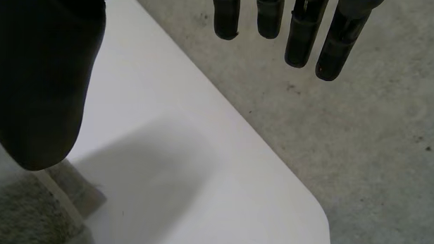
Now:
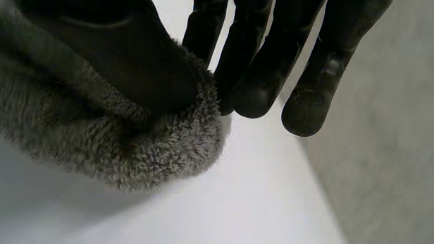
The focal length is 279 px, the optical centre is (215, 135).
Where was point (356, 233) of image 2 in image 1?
[338, 162]
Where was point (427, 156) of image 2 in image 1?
[383, 56]
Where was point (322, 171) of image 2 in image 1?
[285, 108]
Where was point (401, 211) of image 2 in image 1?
[375, 124]
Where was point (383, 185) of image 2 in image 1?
[349, 103]
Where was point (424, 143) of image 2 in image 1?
[376, 43]
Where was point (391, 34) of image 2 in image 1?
out of view
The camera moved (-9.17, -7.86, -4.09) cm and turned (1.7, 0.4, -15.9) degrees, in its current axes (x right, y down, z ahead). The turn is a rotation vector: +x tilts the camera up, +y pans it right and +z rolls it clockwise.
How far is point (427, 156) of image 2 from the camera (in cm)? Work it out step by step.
Match in image 1: (383, 56)
Lens distortion: small
Without the rotation = (383, 56) rotated by (-1.7, -0.4, 15.9) degrees = (393, 113)
Shift in y = 113 − 156 = -43 px
Pixels from centre = 113 − 135 = -22 px
Depth = (focal length × move down − pixels from centre × move ahead) / shift = (279 × (-7.86) − (-22) × (-4.09)) / (-43) = (-2192.94 − 89.98) / (-43) = -2282.92 / (-43) = 53.1 cm
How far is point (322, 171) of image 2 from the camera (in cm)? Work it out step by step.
Match in image 1: (285, 108)
Lens distortion: small
Without the rotation = (285, 108) rotated by (-1.7, -0.4, 15.9) degrees = (286, 136)
Shift in x = 286 − 322 = -36 px
Pixels from centre = 286 − 215 = 71 px
Depth = (focal length × move right − pixels from centre × move ahead) / shift = (279 × (-9.17) − 71 × (-4.09)) / (-36) = (-2558.43 − (-290.39)) / (-36) = -2268.04 / (-36) = 63.0 cm
